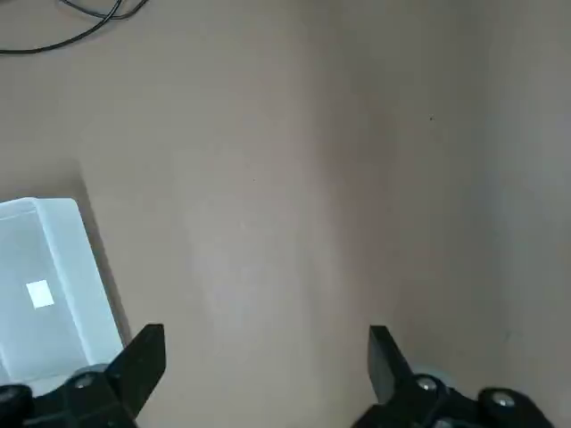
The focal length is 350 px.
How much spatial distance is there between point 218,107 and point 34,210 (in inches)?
14.16

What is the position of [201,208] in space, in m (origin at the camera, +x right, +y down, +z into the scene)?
(-0.143, -0.018, 0.579)

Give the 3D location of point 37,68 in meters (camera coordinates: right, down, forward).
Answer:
(-0.402, -0.244, 0.554)

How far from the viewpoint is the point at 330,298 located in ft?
1.956

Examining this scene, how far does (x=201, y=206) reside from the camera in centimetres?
57.9

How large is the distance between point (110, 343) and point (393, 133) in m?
0.586

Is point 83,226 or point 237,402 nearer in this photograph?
point 83,226

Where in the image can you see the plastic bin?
(53,284)

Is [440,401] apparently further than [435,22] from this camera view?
No

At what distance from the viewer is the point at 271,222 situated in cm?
58.0

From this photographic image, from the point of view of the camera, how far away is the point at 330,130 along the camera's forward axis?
0.557 meters

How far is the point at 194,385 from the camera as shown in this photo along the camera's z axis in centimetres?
62.6

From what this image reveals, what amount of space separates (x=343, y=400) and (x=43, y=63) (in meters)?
0.765

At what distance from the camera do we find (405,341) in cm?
60.3

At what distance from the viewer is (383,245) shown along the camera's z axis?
0.581 metres

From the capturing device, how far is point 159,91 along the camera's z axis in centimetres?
55.4

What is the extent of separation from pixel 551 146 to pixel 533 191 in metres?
0.075

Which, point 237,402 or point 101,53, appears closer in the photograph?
point 101,53
